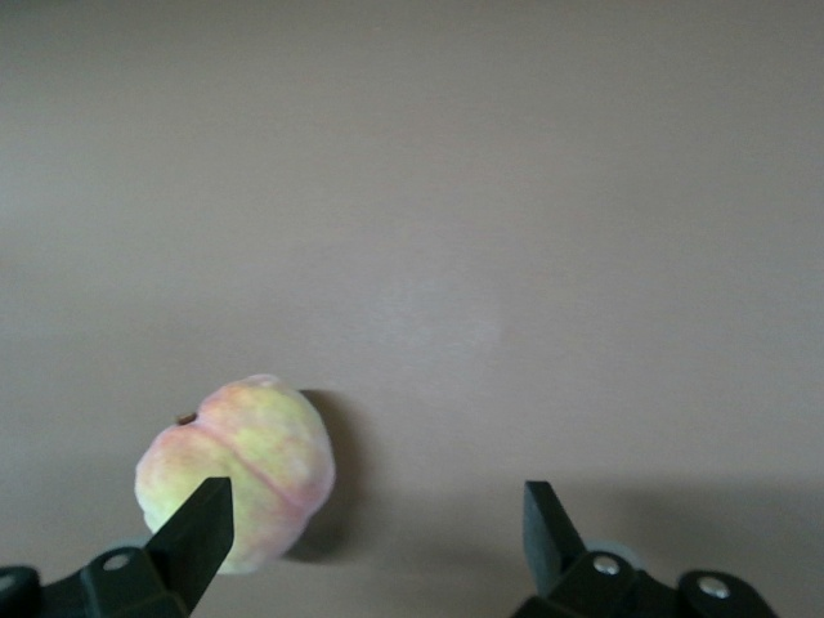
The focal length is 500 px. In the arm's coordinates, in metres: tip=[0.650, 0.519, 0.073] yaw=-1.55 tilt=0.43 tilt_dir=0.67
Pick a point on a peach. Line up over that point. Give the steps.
Peach: pixel (255, 431)
Where the gripper would land: (432, 472)
Error right in the image ≈ -0.054 m
Error up in the image ≈ 0.020 m
Image right, in the arm's axes = (cos(yaw), sin(yaw)) = (cos(-1.55), sin(-1.55)) = (0.021, -1.000)
Image up, in the arm's axes = (-sin(yaw), cos(yaw)) = (1.000, 0.021)
Move = error right × image right + error up × image up = -0.054 × (0.021, -1.000) + 0.020 × (1.000, 0.021) = (0.019, 0.054) m
Target = tip + move = (0.650, 0.519) + (0.019, 0.054) = (0.669, 0.573) m
Distance to move = √(0.019² + 0.054²) = 0.057 m
Lined up before moving (within 0.02 m)? 0.057 ≥ 0.02, so no
